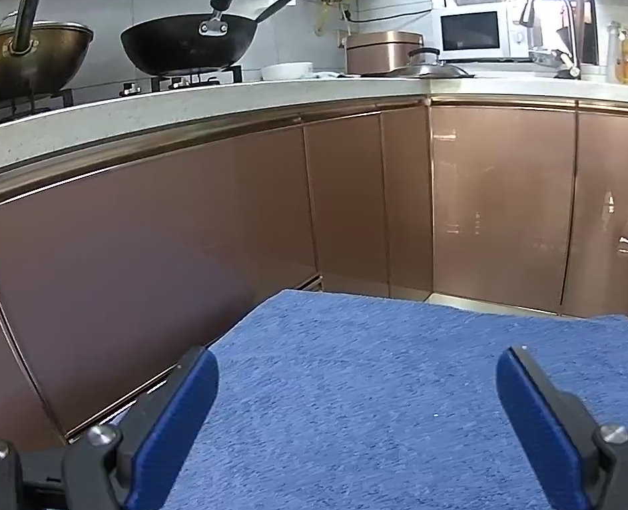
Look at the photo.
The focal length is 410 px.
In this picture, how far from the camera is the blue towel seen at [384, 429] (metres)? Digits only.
0.378
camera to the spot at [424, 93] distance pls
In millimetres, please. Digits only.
1101
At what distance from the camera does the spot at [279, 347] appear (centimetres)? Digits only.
53.7
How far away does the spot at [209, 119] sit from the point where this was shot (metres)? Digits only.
0.558
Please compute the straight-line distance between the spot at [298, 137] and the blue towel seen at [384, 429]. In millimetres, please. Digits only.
525
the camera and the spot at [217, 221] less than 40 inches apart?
yes
